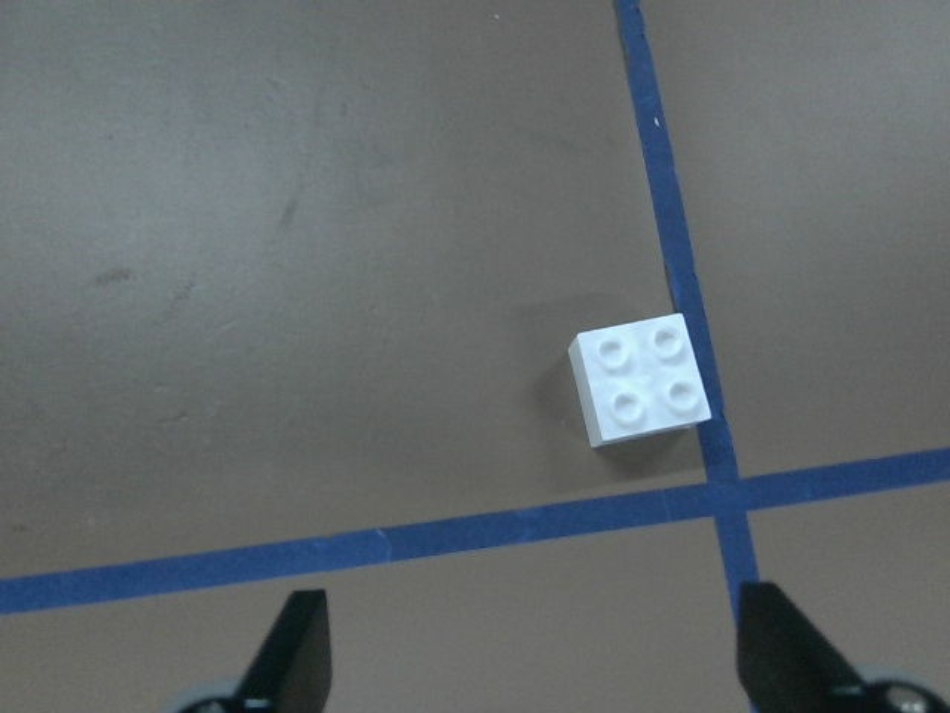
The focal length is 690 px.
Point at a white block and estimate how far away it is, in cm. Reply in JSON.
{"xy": [639, 379], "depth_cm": 19.3}
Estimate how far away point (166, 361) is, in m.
0.213
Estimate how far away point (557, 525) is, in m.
0.204
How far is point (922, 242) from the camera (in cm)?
22.7
